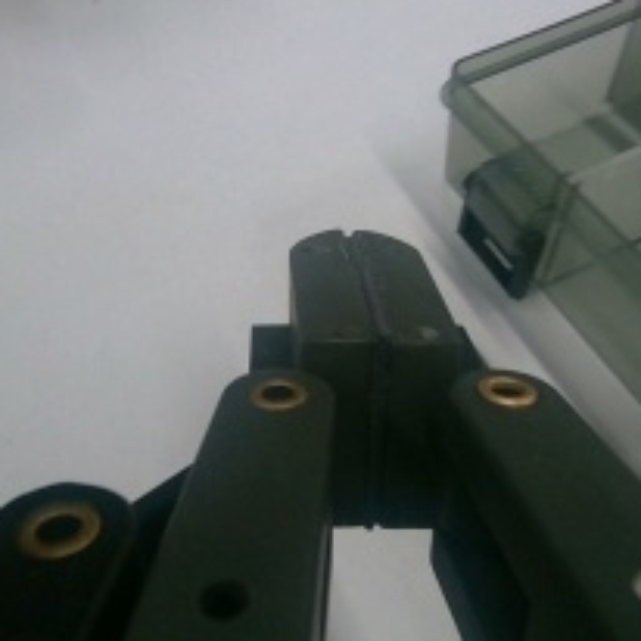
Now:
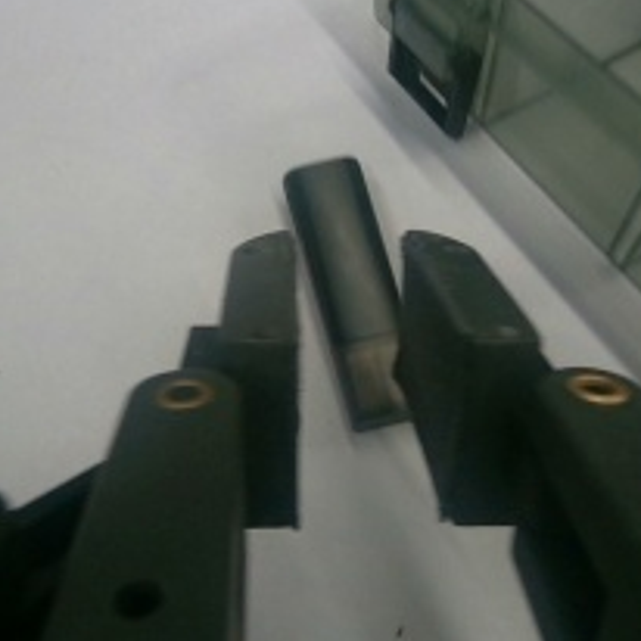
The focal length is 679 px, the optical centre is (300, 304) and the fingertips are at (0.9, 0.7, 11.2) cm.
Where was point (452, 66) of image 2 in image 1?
[520, 245]
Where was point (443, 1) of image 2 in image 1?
[514, 189]
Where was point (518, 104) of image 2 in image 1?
[573, 269]
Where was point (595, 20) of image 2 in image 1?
out of view
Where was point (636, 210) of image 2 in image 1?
out of view
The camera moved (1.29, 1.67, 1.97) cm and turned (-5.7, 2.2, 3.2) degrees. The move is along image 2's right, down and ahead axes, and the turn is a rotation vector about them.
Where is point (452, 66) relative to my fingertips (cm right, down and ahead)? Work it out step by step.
Same point in image 1: (520, 245)
Lens distortion: small
With the camera's turn undone = (520, 245) rotated by (5.7, -2.2, -3.2) degrees = (489, 166)
Shift in y = 166 - 66 = 100 px
Pixels from centre = 166 - 304 = -138 px
Depth = (focal length * move down - pixels from centre * move ahead) / shift = (679 * 1.67 - (-138) * 1.97) / 100 = (1133.93 - (-271.86)) / 100 = 1405.79 / 100 = 14.1 cm
Right of the camera = (x - centre x) * depth / focal length = (452 - 300) * 14.1 / 679 = 3.2 cm
Down from the camera = (y - centre y) * depth / focal length = (66 - 304) * 14.1 / 679 = -4.9 cm
From the fingertips = (right, down, depth) - fingertips = (3.2, -4.9, 14.1) - (0.9, 0.7, 11.2) = (2.3, -5.6, 2.9) cm
Would closing now pinch that exact spot? no
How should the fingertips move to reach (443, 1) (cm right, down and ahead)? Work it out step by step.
Same point in image 1: (514, 189)
Lens distortion: small
With the camera's turn undone = (514, 189) rotated by (5.7, -2.2, -3.2) degrees = (482, 109)
Shift in y = 109 - 1 = 108 px
Pixels from centre = 109 - 304 = -195 px
Depth = (focal length * move down - pixels from centre * move ahead) / shift = (679 * 1.67 - (-195) * 1.97) / 108 = (1133.93 - (-384.15)) / 108 = 1518.08 / 108 = 14.1 cm
Right of the camera = (x - centre x) * depth / focal length = (443 - 300) * 14.1 / 679 = 3.0 cm
Down from the camera = (y - centre y) * depth / focal length = (1 - 304) * 14.1 / 679 = -6.3 cm
From the fingertips = (right, down, depth) - fingertips = (3.0, -6.3, 14.1) - (0.9, 0.7, 11.2) = (2.1, -7.0, 2.9) cm
Would closing now pinch that exact spot? no
